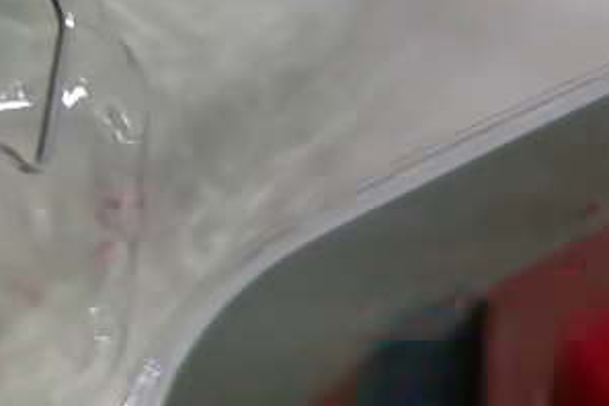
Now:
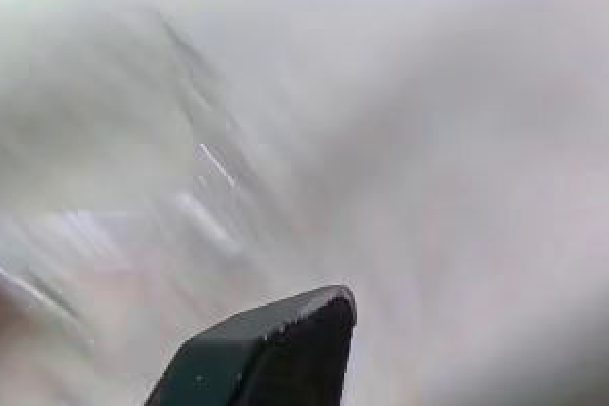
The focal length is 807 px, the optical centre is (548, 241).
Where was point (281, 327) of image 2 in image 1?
on the gripper
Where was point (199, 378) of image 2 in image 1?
on the gripper
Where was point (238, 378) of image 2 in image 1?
on the gripper
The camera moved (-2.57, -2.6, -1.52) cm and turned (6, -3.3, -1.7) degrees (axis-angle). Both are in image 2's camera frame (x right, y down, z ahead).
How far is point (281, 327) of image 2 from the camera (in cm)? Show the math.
Same point in image 1: it moves with the camera, so can't triangulate
Depth ≈ 8.1 cm
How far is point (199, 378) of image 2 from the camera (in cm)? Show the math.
Same point in image 1: it moves with the camera, so can't triangulate
Depth ≈ 7.0 cm
